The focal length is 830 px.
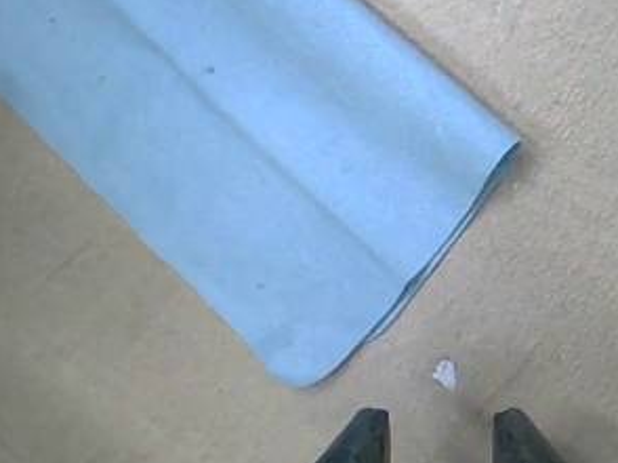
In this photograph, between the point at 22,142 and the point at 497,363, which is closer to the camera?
the point at 497,363

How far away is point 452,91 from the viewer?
0.15 m

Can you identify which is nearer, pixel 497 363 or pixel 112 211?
pixel 497 363

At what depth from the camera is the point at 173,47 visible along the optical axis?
184 millimetres

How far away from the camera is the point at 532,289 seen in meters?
0.15

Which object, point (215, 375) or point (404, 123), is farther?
point (215, 375)

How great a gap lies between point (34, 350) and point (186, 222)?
0.06 metres

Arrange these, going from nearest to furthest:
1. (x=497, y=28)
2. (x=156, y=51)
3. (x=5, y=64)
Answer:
1. (x=497, y=28)
2. (x=156, y=51)
3. (x=5, y=64)

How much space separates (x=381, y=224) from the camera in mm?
165

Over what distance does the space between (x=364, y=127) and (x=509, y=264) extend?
3.9 centimetres

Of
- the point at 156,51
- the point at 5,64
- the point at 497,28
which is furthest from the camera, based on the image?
the point at 5,64

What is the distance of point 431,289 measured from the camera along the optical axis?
0.537 feet

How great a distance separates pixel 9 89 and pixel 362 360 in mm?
104

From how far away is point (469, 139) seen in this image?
5.85 inches

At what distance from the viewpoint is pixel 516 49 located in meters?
0.15

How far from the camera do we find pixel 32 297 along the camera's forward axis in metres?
0.21

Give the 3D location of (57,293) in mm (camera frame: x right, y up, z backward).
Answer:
(-59, -15, -208)

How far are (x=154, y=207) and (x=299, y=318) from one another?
4.2 cm

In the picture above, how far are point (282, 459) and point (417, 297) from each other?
5.1cm

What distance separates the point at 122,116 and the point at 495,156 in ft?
0.28

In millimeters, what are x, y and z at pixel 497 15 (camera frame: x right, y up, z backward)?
(34, 39, -153)

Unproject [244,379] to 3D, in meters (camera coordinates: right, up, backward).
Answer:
(-0.014, -0.033, -0.186)

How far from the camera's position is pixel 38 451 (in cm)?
21.7
